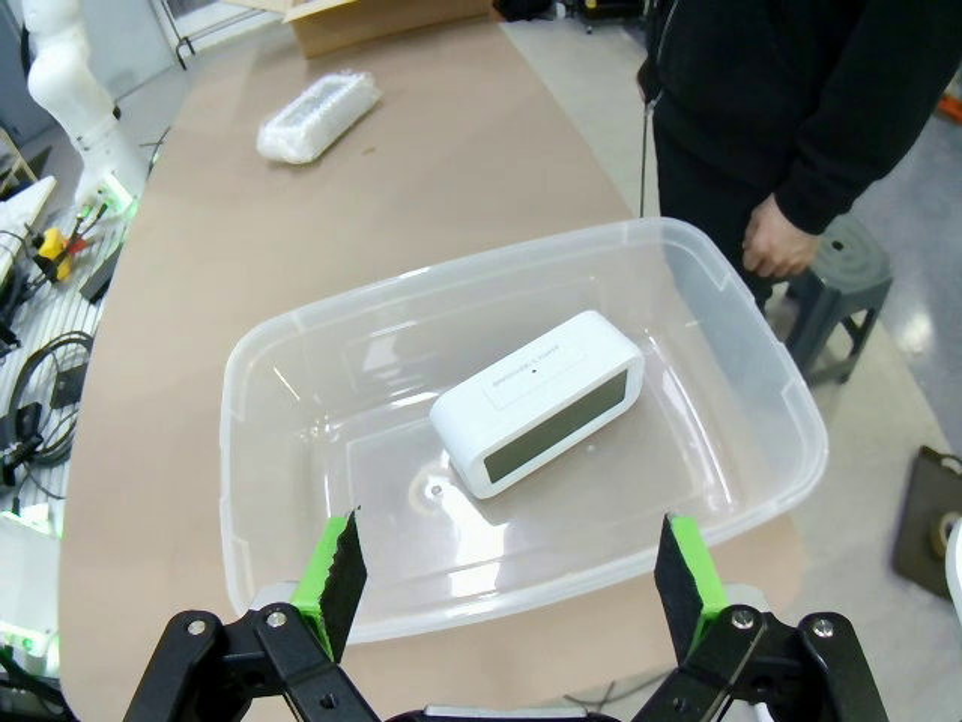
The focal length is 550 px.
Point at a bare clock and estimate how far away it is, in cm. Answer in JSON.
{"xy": [541, 403], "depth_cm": 31.8}
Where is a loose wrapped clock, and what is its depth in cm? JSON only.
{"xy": [316, 116], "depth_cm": 58.7}
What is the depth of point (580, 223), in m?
0.50
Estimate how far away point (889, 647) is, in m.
0.92
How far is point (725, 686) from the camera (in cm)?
7.0
